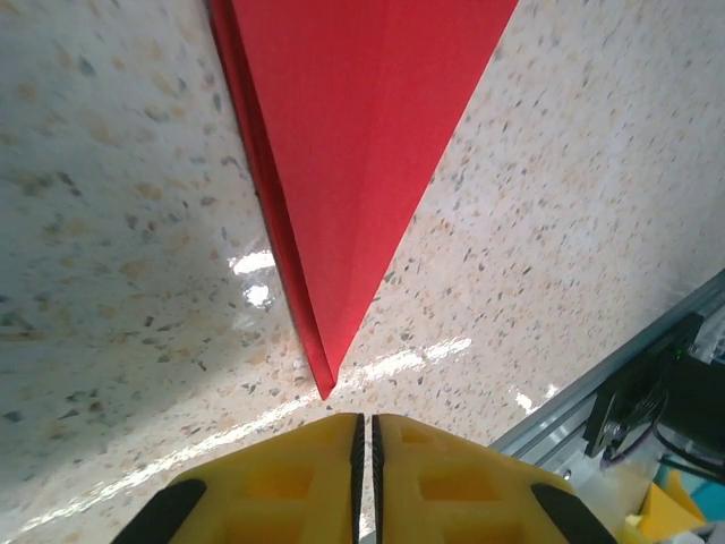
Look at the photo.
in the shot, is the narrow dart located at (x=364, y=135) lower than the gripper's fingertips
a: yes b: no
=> b
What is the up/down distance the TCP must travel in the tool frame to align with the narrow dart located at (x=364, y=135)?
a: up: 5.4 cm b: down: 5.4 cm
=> a
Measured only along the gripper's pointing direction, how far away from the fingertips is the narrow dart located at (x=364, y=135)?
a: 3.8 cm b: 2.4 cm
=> a
